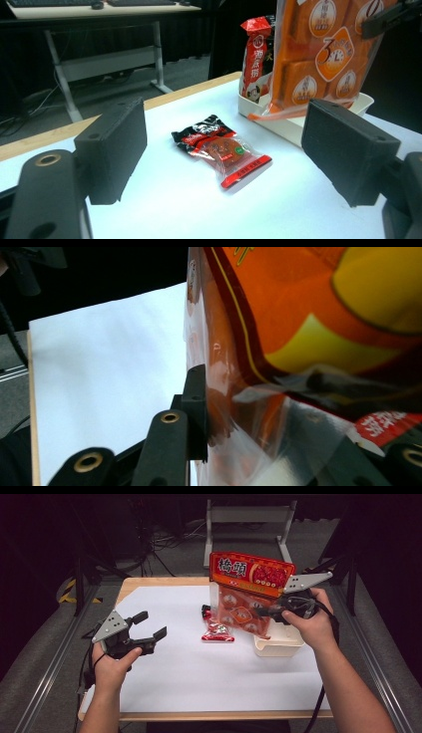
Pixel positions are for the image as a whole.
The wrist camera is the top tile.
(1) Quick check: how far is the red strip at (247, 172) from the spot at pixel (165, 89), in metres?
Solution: approximately 1.768 m
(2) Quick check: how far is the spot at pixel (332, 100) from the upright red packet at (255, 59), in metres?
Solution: approximately 0.184 m
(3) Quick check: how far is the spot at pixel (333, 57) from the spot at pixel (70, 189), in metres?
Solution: approximately 0.284 m
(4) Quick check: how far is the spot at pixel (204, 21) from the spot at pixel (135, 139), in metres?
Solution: approximately 2.784 m
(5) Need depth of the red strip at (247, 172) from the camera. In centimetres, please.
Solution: approximately 34.1 cm
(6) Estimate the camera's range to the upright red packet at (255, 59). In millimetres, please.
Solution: approximately 429 mm
